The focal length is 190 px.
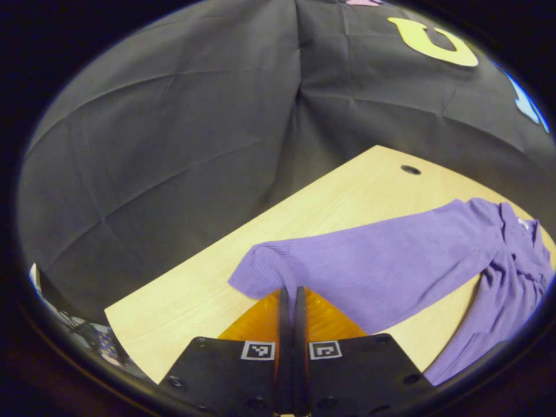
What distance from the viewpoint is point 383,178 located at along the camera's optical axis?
35.1cm

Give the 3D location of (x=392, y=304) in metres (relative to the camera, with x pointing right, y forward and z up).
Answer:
(0.103, 0.123, -0.101)

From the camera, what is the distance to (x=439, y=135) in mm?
373

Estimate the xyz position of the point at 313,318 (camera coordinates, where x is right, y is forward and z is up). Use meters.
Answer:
(0.020, 0.092, -0.076)

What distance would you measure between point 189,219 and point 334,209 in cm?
59.9

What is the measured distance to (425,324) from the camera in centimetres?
10.3

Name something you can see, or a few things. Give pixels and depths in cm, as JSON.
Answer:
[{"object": "table", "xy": [326, 202], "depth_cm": 29.3}]

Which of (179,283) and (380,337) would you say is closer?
(380,337)

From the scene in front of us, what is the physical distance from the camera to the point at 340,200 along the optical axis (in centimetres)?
29.4

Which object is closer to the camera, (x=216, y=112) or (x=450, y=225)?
(x=450, y=225)

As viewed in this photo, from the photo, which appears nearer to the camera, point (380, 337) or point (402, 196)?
point (380, 337)

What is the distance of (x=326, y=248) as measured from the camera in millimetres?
188

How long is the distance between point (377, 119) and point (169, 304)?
0.784 metres

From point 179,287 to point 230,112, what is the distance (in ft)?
2.178

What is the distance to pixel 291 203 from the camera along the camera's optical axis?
0.982 ft

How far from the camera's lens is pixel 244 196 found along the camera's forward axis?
32.09 inches

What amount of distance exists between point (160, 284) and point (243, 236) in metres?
0.131

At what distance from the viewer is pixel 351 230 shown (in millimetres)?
207
